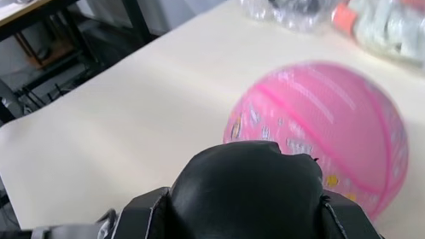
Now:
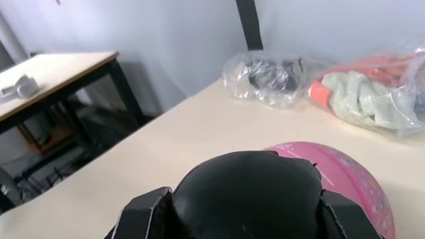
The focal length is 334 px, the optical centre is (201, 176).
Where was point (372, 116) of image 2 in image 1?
[398, 47]
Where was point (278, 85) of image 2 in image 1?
[299, 6]
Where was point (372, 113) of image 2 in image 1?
[399, 42]
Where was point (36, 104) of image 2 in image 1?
[34, 12]
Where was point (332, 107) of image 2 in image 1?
[356, 33]
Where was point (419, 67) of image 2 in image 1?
out of view
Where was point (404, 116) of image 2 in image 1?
out of view
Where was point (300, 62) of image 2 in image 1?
out of view
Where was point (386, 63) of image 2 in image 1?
out of view
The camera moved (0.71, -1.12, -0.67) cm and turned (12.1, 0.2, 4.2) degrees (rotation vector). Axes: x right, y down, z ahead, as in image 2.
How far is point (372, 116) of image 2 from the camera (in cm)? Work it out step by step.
In image 1: (398, 47)
Lens distortion: small
With the camera's turn undone = (398, 47) rotated by (-12.1, -0.2, -4.2) degrees = (378, 110)
Shift in x = 378 - 372 = 6 px, too small to triangulate
Estimated depth ~ 55.1 cm
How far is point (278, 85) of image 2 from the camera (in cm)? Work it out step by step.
In image 1: (299, 6)
Lens distortion: small
With the camera's turn undone = (299, 6) rotated by (-12.1, -0.2, -4.2) degrees = (281, 81)
Shift in y = 81 - 85 = -4 px, too small to triangulate
Estimated depth ~ 72.5 cm
